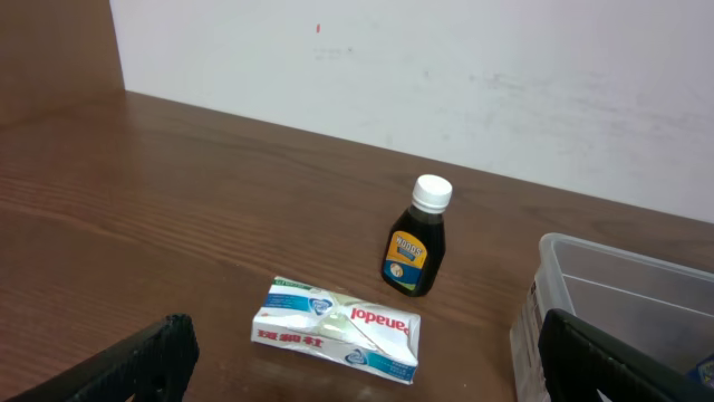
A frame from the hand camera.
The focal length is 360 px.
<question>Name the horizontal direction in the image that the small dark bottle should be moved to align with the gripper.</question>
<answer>left</answer>
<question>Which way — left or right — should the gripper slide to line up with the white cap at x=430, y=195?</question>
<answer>right</answer>
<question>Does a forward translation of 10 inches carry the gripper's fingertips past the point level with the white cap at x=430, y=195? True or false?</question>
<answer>true</answer>
